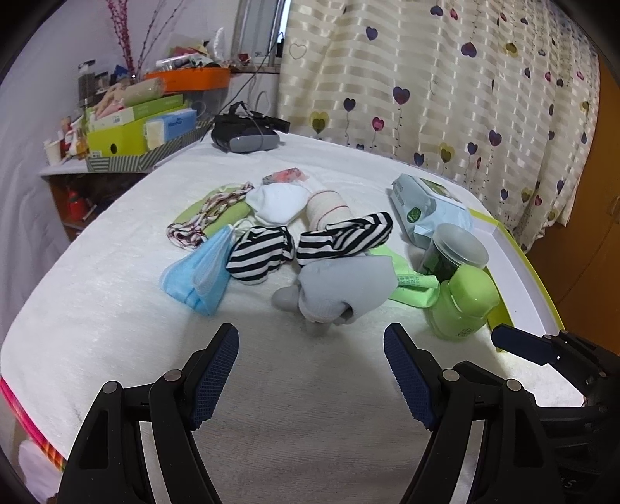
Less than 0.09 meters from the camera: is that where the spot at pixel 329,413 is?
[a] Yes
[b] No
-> b
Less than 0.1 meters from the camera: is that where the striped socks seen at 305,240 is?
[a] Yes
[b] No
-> b
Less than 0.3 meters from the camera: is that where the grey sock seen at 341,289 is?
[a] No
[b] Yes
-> b
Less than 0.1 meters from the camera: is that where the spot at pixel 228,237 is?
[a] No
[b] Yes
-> a
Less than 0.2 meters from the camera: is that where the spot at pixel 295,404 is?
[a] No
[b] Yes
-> b
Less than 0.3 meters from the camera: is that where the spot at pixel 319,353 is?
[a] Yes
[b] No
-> a
